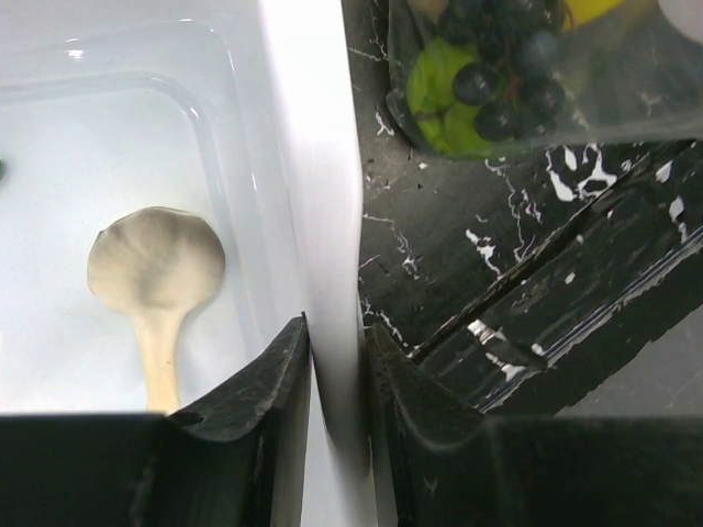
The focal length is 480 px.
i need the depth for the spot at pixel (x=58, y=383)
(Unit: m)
0.267
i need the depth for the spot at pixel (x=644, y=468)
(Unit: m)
0.031
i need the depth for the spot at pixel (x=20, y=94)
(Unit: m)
0.230
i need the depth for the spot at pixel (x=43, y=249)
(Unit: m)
0.246
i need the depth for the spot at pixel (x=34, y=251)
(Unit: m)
0.245
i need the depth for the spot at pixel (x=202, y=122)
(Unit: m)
0.252
